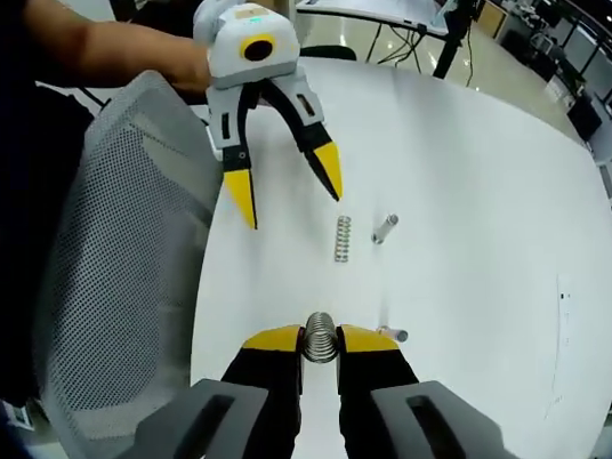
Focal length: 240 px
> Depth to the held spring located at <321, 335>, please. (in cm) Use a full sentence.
The distance between the lens and the held spring located at <321, 335> is 11.1 centimeters.
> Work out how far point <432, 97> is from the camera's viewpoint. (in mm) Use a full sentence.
Along the camera's viewing axis, point <432, 97> is 385 millimeters out.
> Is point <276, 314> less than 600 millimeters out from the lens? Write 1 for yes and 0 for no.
1
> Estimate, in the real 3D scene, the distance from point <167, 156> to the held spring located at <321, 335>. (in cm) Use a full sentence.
The distance from point <167, 156> to the held spring located at <321, 335> is 26.3 centimeters.
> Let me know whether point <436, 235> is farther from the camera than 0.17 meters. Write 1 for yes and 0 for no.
1
